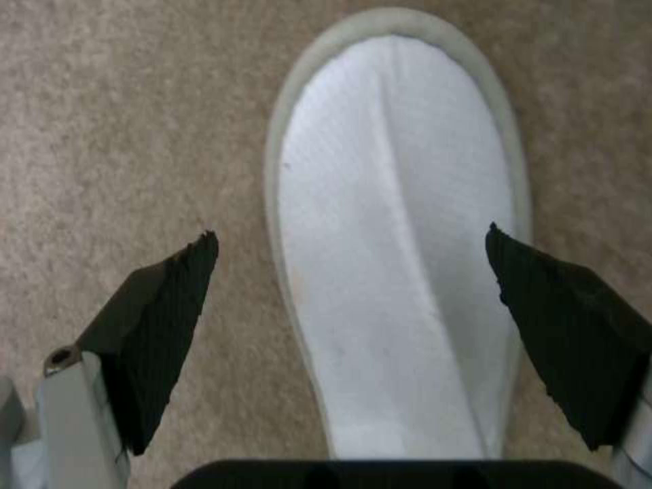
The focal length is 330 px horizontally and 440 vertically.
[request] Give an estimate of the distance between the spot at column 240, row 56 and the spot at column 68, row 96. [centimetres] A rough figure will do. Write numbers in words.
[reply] Ten centimetres.
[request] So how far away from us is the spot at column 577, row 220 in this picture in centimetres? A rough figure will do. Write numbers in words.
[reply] Fourteen centimetres.
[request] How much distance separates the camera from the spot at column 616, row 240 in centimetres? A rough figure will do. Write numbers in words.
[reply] Fourteen centimetres.
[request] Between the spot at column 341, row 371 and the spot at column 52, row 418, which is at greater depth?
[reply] The spot at column 341, row 371.
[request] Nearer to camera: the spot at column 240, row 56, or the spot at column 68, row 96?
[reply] The spot at column 240, row 56.
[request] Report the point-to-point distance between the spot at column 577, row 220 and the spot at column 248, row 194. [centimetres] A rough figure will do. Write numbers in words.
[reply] Fifteen centimetres.
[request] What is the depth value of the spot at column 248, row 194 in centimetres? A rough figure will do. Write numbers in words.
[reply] Seventeen centimetres.
